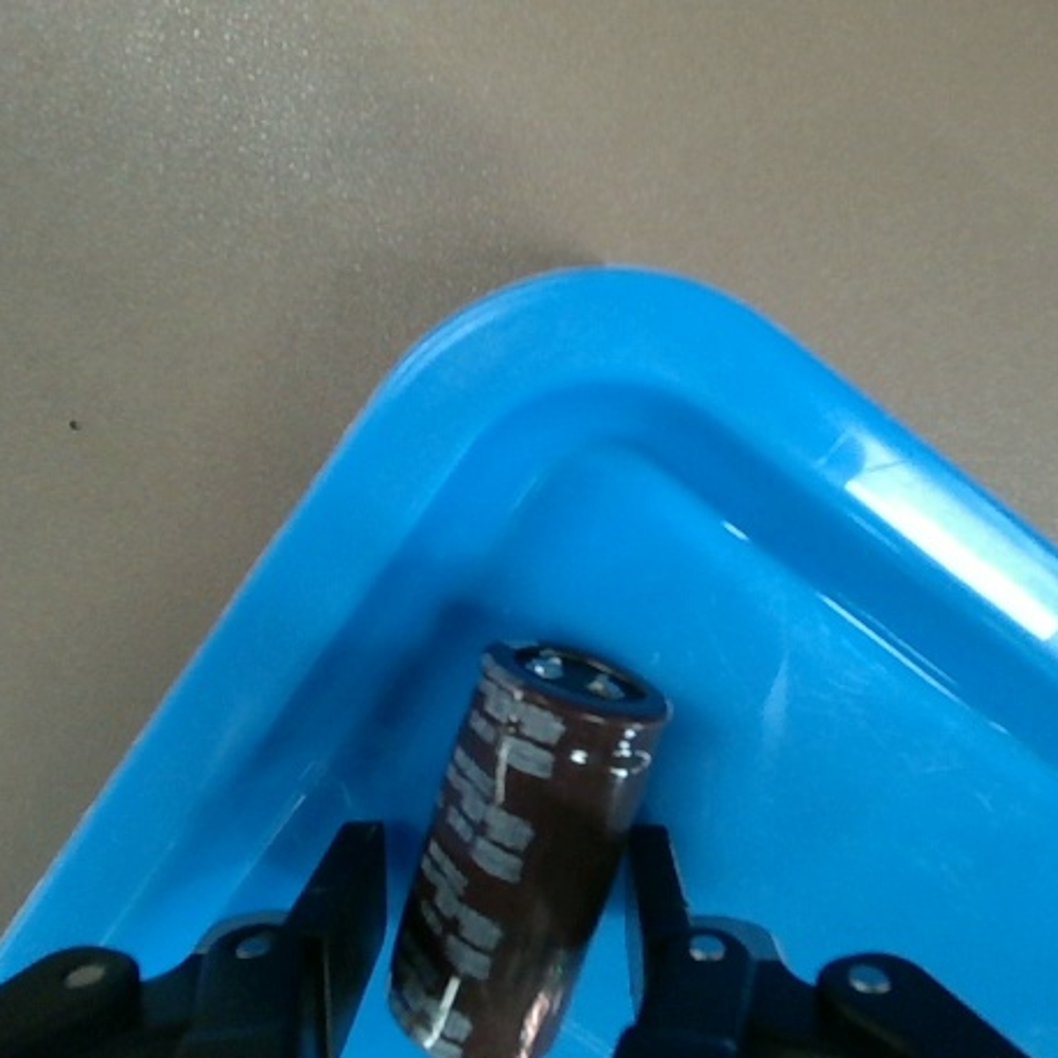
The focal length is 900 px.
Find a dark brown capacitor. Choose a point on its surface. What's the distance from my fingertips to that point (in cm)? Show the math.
Where the fingertips would meet: at (502, 904), depth ≈ 16.4 cm
Dark brown capacitor: at (547, 769), depth ≈ 12.7 cm
Forward = object depth - fingertip depth = 12.7 - 16.4 = -3.7 cm
Right of the fingertips ≈ 0.9 cm
Down from the fingertips ≈ -3.3 cm
Distance = √(forward² + right² + down²) = √((-3.7)² + 0.9² + (-3.3)²) = 5.0 cm
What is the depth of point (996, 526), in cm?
11.7
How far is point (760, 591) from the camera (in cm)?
14.8
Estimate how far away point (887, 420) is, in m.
0.115
